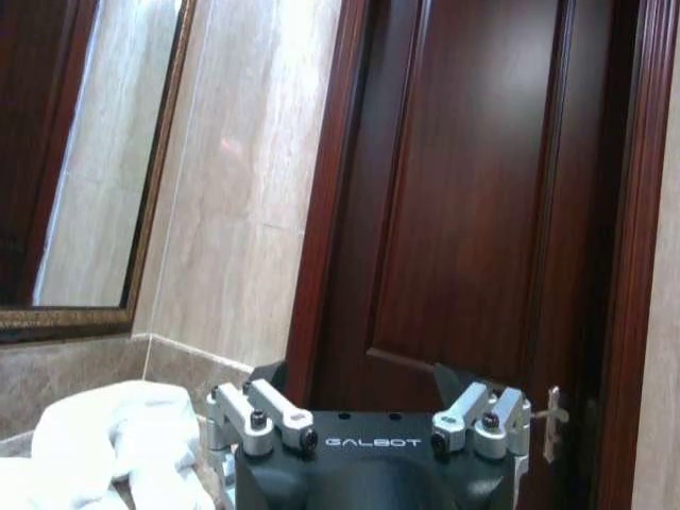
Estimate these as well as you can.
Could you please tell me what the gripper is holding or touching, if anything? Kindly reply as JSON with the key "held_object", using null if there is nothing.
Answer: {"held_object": null}
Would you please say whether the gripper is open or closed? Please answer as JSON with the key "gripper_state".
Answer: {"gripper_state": "open"}
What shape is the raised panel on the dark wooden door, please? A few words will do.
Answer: A tall rectangle
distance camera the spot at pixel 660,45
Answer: about 82.3 centimetres
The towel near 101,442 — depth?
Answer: about 55.4 centimetres
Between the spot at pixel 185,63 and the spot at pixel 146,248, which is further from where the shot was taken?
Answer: the spot at pixel 185,63
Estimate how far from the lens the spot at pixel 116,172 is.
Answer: about 100.1 centimetres
